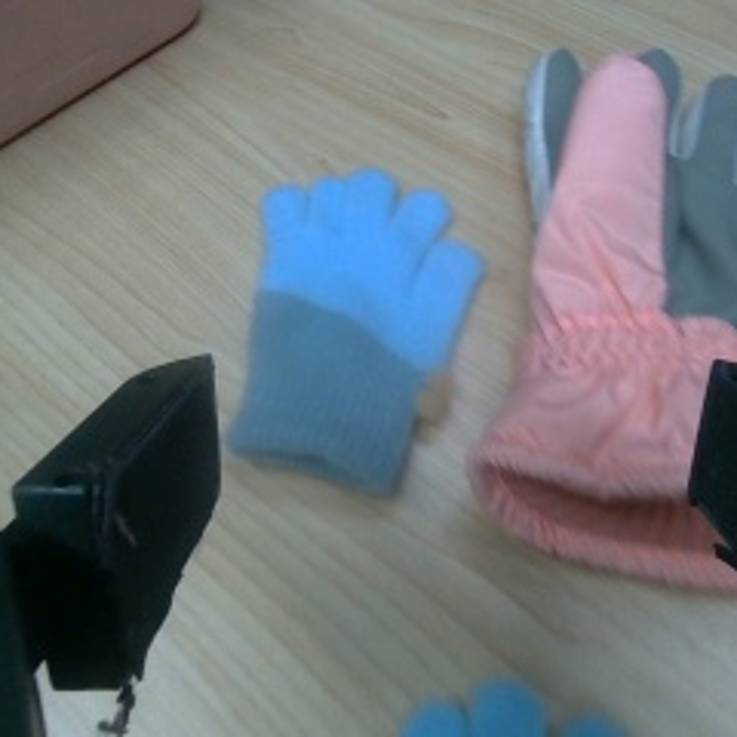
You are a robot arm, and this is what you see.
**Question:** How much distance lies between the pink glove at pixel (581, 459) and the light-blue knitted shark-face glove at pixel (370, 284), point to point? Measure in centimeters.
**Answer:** 10.4

